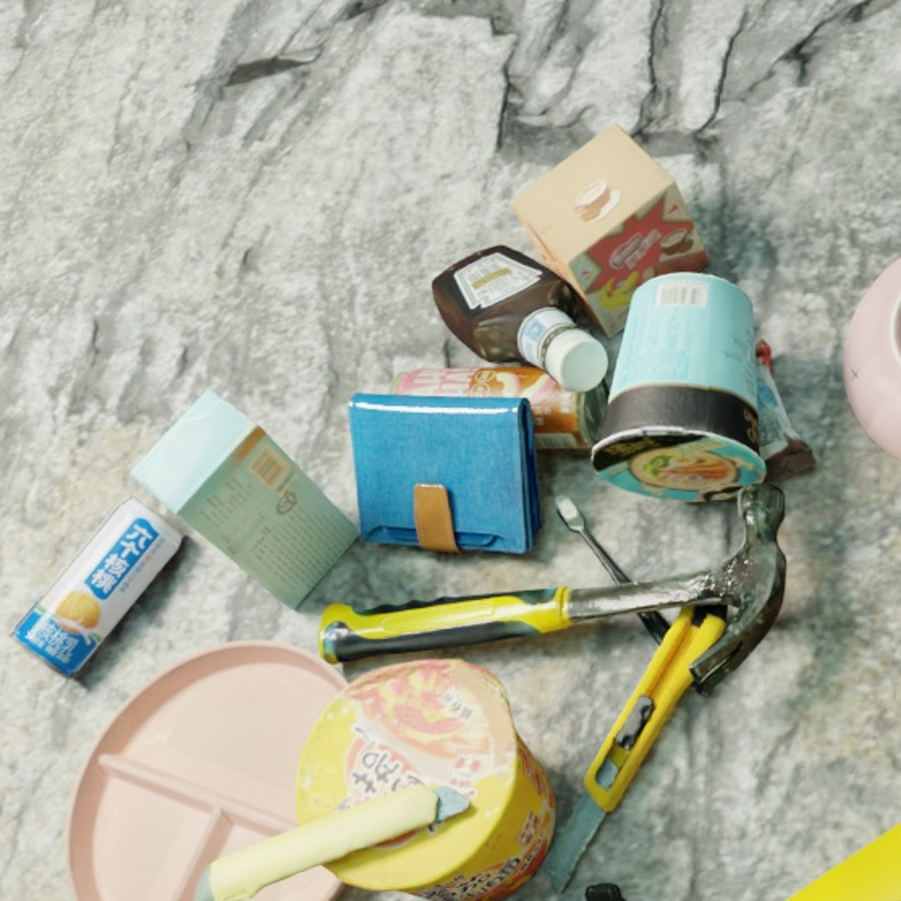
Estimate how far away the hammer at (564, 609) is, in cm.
94.2
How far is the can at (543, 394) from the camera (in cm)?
102.3
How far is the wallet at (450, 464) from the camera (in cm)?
100.0
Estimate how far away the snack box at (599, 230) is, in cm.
103.4
